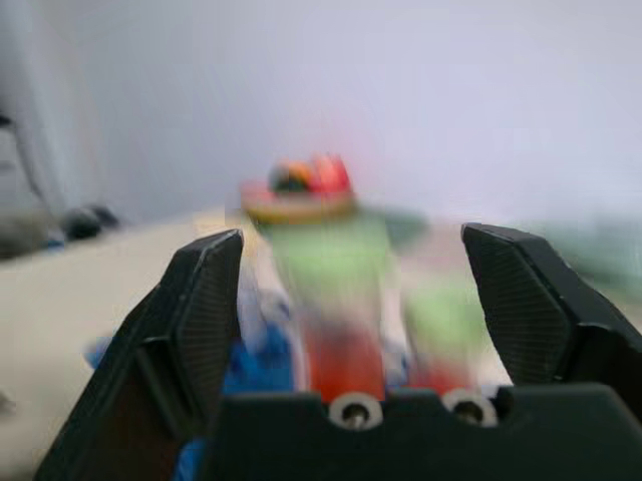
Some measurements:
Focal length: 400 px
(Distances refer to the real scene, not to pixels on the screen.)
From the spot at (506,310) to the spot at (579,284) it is 16 mm.
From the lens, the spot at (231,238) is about 96 mm away.
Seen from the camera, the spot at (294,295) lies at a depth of 175 mm.
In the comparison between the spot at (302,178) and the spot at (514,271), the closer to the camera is the spot at (514,271).
